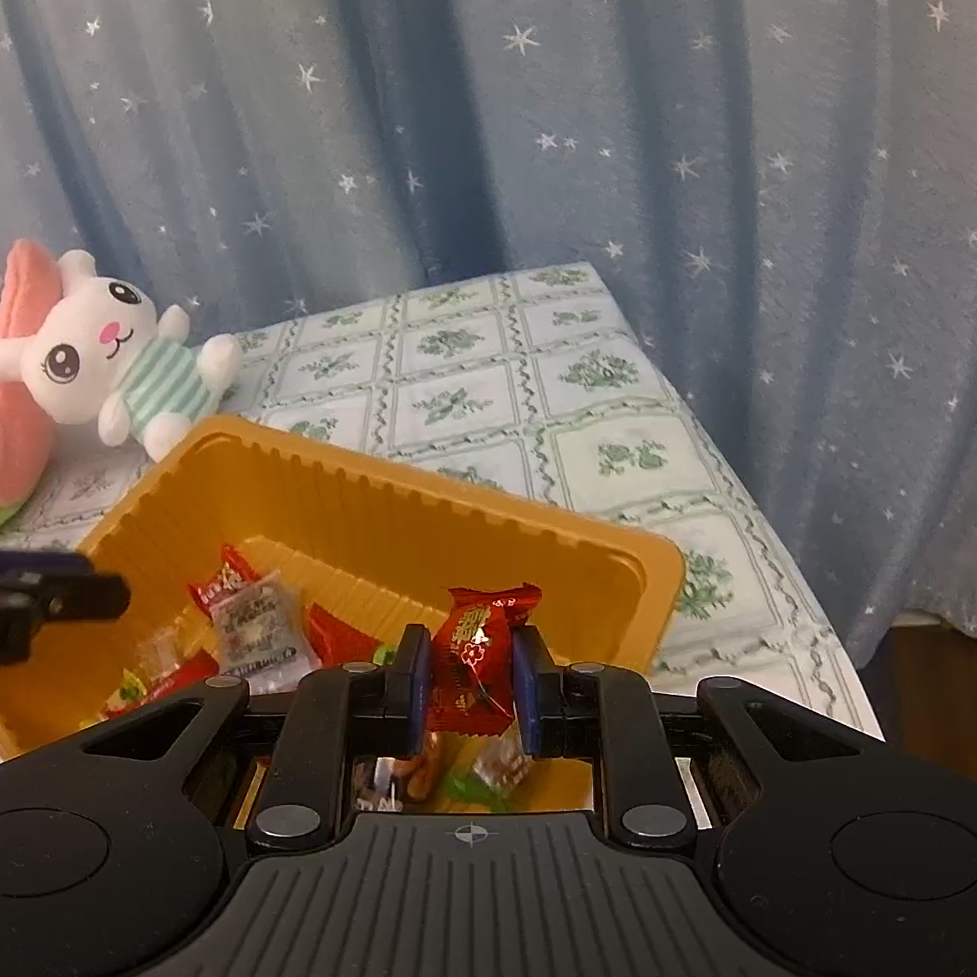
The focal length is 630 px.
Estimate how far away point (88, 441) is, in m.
0.494
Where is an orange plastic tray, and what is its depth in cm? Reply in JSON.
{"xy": [387, 473], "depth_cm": 26.8}
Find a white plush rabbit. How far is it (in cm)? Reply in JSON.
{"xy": [112, 364], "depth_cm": 38.7}
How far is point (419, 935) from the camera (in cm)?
4.3
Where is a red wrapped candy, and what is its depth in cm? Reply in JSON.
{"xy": [481, 639], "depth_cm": 13.4}
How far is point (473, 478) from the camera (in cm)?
35.5
